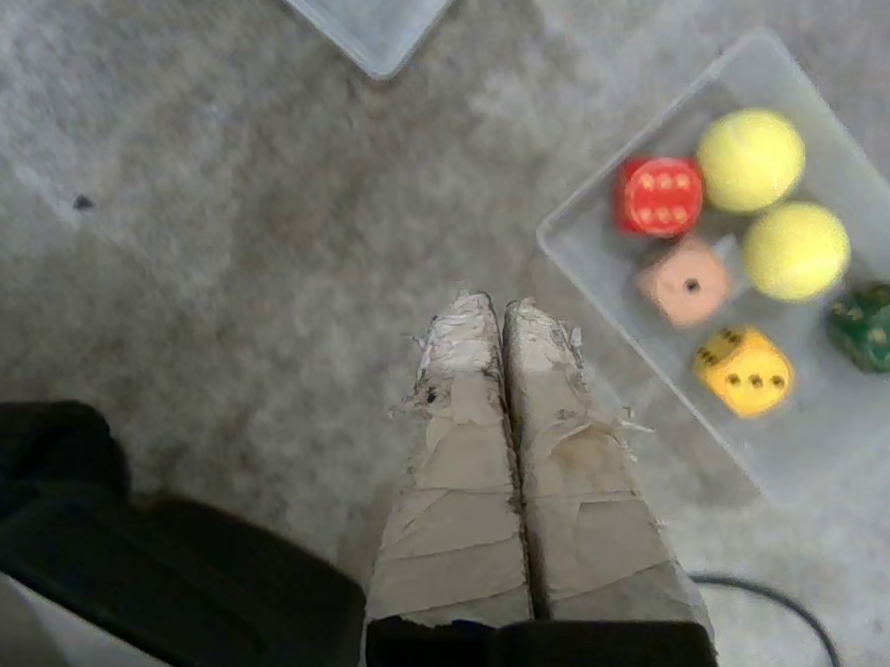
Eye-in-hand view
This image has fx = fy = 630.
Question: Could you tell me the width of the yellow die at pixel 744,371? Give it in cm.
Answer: 6.5

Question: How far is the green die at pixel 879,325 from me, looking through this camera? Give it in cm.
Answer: 41.6

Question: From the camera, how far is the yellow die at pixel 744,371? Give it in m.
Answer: 0.426

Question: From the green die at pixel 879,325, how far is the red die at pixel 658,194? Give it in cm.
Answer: 17.5

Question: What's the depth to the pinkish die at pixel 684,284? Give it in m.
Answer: 0.414

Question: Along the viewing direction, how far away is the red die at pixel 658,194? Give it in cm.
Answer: 40.1

